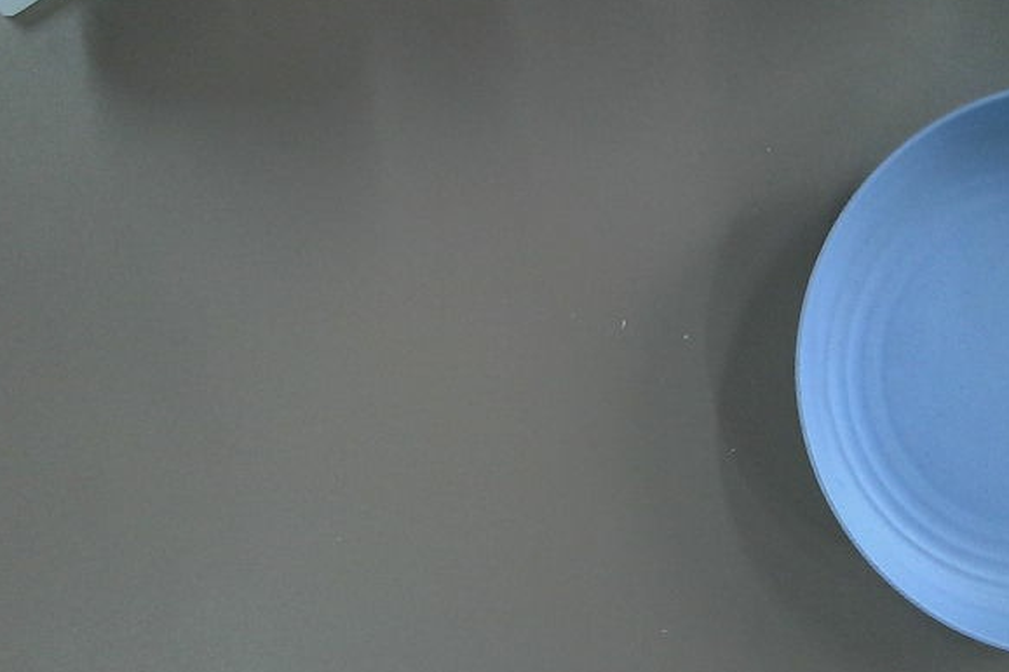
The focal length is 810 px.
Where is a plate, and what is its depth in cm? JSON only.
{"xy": [968, 383], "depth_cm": 34.0}
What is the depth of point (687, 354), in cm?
34.4
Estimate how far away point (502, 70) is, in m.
0.345
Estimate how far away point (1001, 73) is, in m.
0.345
